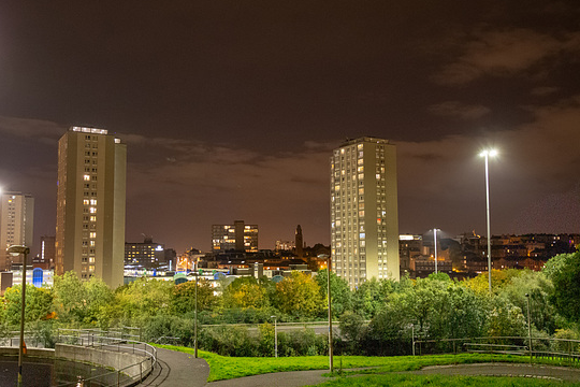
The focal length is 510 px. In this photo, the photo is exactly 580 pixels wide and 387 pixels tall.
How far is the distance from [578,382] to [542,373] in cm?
521

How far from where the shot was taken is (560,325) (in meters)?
47.5

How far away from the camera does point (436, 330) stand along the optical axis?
42.2 metres

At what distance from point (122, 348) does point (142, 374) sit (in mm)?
12024

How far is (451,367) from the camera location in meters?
27.4

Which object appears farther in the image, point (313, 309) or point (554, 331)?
point (313, 309)

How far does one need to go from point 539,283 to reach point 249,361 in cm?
4227

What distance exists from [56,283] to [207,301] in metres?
26.8

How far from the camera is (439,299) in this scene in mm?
43987

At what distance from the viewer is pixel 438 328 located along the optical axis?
139 ft

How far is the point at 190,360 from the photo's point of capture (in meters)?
31.6

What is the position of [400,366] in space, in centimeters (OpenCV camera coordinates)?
(579, 911, 2687)

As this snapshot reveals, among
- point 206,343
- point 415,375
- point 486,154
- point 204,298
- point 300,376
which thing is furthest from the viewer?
point 204,298

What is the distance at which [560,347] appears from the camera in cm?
3624

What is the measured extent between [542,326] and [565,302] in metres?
13.7

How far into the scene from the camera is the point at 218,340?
1616 inches

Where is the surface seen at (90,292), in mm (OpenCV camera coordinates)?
(-30536, 15249, 76493)

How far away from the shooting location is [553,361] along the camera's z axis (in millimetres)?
27679

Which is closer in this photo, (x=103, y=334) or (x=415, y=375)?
(x=415, y=375)

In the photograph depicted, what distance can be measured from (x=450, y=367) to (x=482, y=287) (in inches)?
1916

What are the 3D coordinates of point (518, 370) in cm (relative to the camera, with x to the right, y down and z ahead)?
(1129, 877, 2546)

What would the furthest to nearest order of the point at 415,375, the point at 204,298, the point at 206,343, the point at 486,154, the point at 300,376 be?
1. the point at 204,298
2. the point at 486,154
3. the point at 206,343
4. the point at 300,376
5. the point at 415,375

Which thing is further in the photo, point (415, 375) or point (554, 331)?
point (554, 331)
